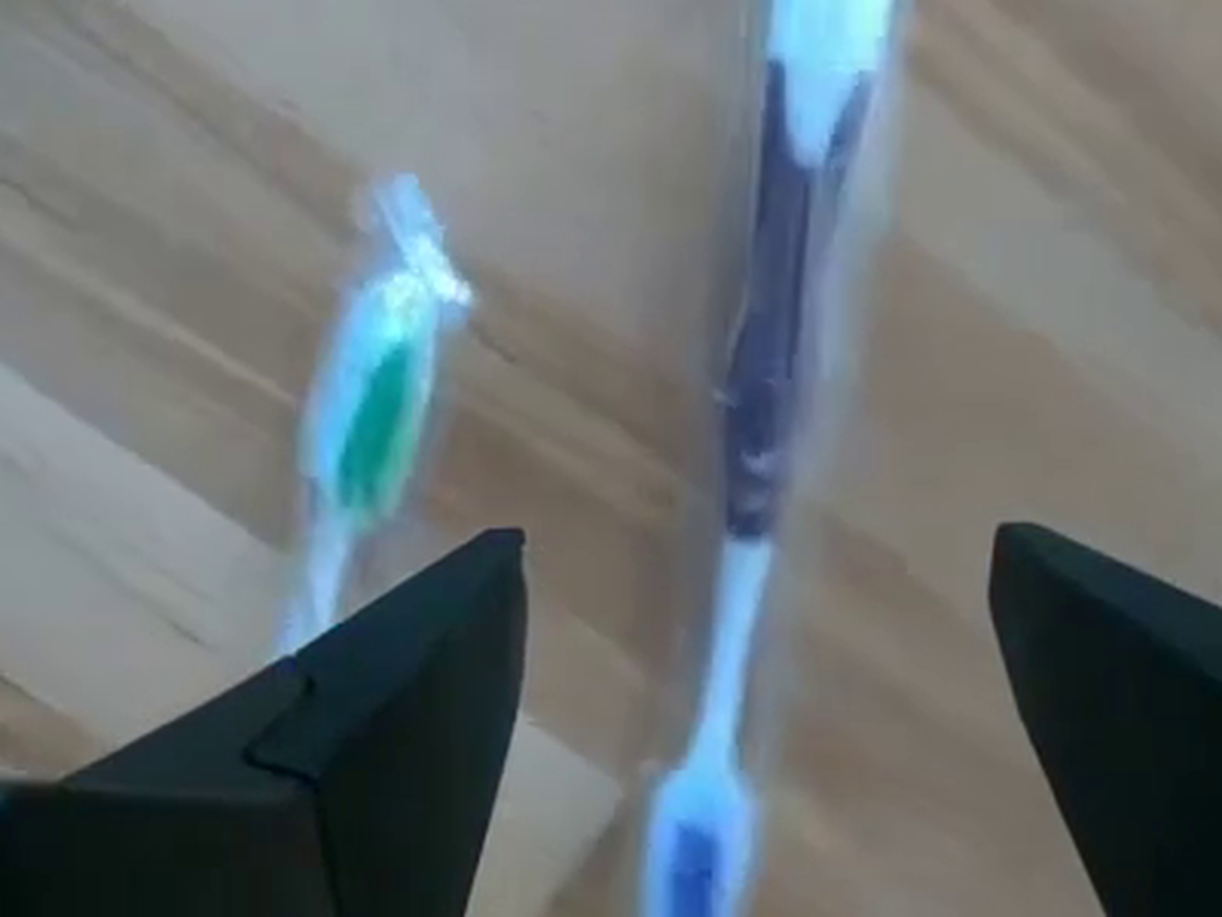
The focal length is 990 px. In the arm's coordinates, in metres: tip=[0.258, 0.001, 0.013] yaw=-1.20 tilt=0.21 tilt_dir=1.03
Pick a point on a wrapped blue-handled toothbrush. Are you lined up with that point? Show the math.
Wrapped blue-handled toothbrush: pixel (762, 365)
Spot straight below the gripper: (785, 491)
Gap right in the picture ≈ -0.004 m
Gap up in the picture ≈ 0.018 m
Picture right, in the arm's axes = (cos(yaw), sin(yaw)) = (cos(-1.20), sin(-1.20)) = (0.362, -0.932)
Picture up, in the arm's axes = (-sin(yaw), cos(yaw)) = (0.932, 0.362)
Move = gap right × picture right + gap up × picture up = -0.004 × (0.362, -0.932) + 0.018 × (0.932, 0.362) = (0.015, 0.010) m
New position = tip + move = (0.258, 0.001) + (0.015, 0.010) = (0.273, 0.011) m
Length of the move = √(0.015² + 0.010²) = 0.018 m
Lined up (within 0.02 m)? 0.018 < 0.02, so yes
